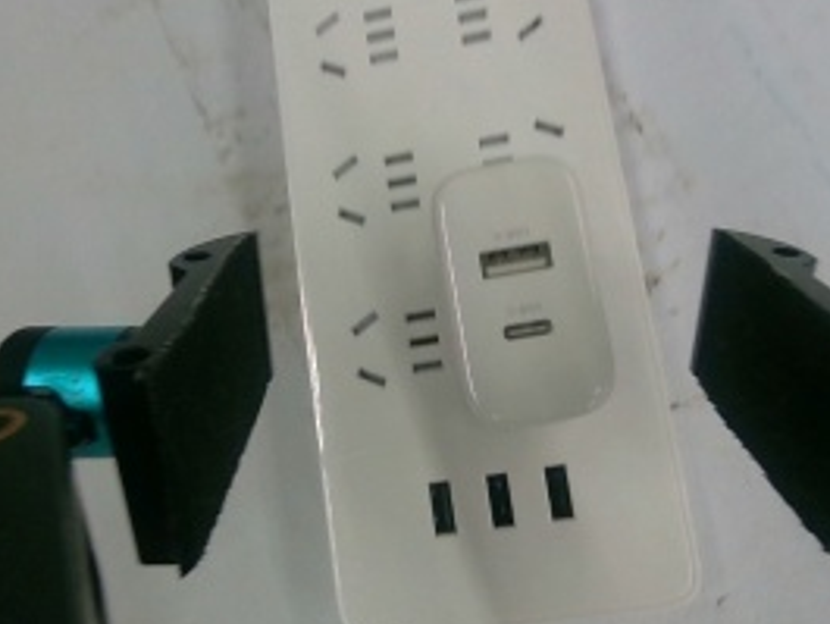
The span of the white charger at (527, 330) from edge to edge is 35 mm.
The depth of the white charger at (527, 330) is 167 mm.
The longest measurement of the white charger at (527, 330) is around 66 mm.
